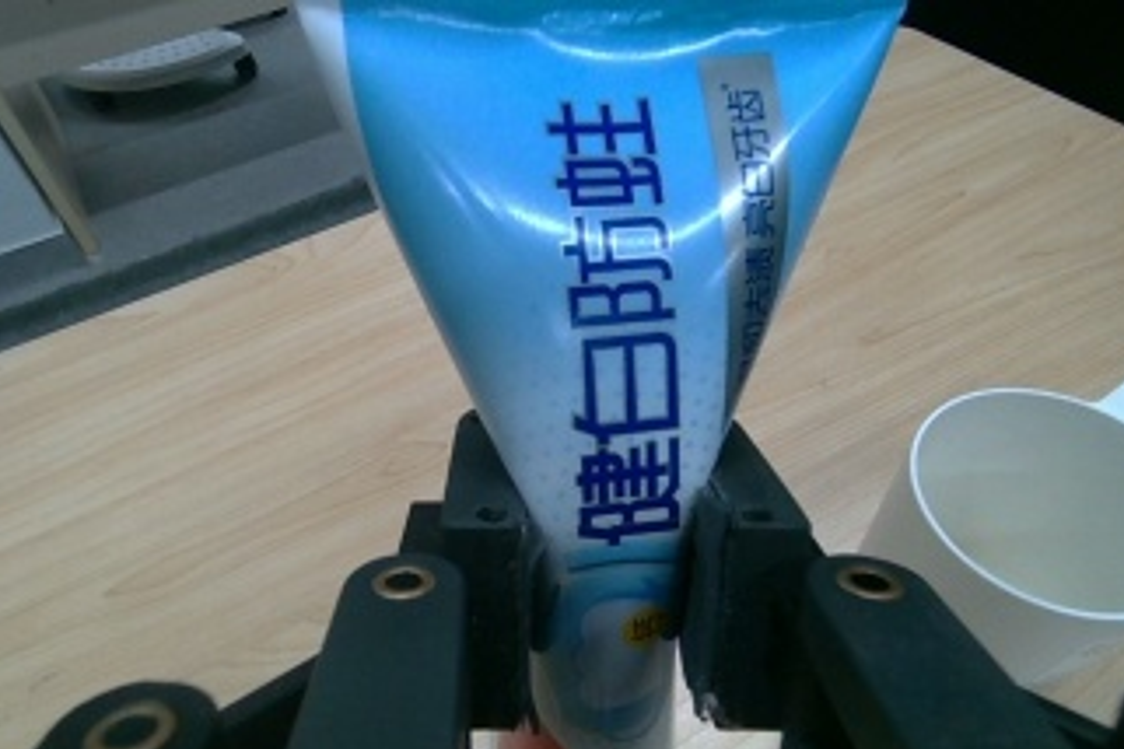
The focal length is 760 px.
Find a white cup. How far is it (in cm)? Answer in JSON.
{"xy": [1041, 516], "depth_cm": 25.6}
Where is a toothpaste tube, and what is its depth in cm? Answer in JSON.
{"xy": [604, 138], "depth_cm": 7.4}
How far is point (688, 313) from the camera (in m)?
0.077
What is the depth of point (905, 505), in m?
0.220
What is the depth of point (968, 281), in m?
0.403
